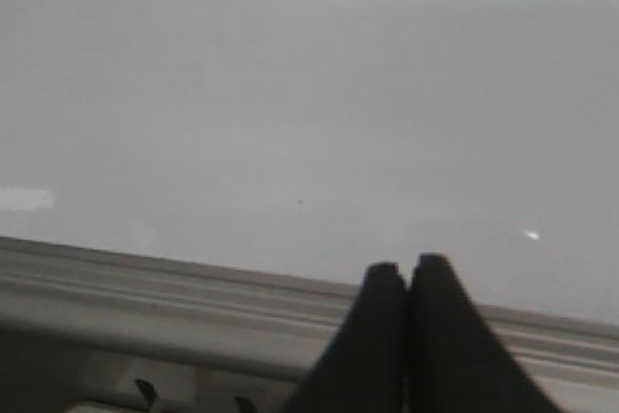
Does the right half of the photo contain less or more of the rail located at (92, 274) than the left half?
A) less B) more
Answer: A
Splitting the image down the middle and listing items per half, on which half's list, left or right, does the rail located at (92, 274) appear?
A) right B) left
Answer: B
